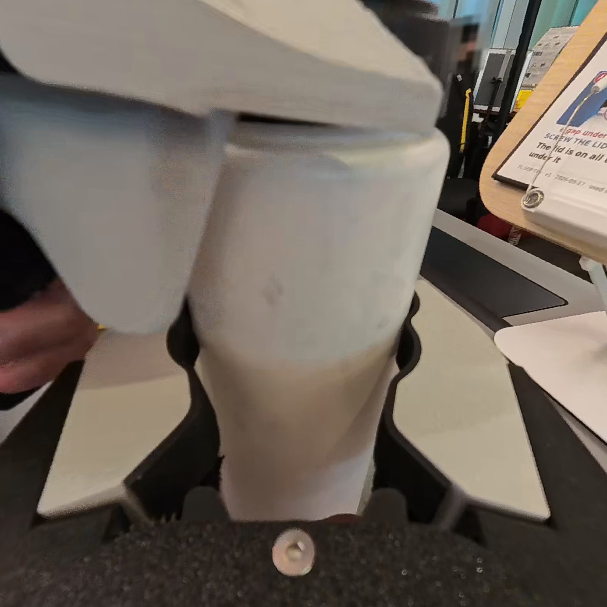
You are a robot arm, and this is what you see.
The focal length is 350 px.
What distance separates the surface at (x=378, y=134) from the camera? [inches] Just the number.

2.6

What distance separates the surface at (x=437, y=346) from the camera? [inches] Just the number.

3.6

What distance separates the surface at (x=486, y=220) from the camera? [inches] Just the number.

86.5

